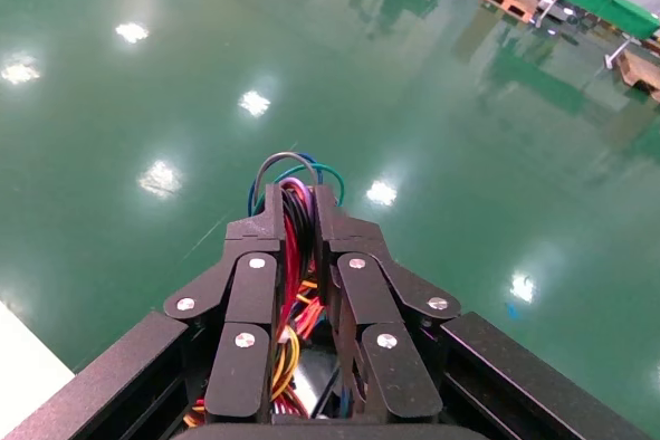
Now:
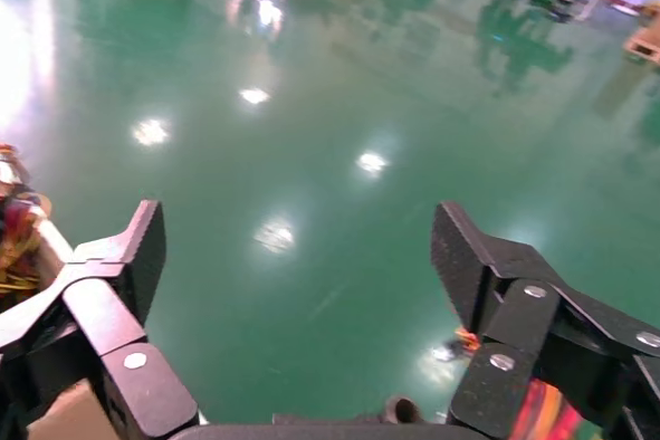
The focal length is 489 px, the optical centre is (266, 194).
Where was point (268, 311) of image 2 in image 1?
[147, 251]
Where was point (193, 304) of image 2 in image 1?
[66, 249]
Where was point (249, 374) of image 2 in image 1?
[129, 314]
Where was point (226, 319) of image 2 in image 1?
[102, 263]
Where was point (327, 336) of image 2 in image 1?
[207, 272]
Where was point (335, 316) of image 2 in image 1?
[215, 252]
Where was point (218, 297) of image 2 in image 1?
[93, 241]
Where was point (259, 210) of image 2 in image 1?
[135, 150]
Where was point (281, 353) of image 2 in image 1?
[162, 291]
